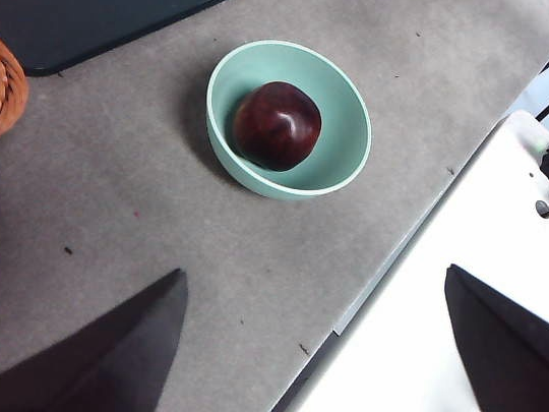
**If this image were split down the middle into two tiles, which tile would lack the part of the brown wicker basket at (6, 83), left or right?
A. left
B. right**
B

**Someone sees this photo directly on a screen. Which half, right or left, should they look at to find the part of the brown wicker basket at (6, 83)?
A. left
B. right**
A

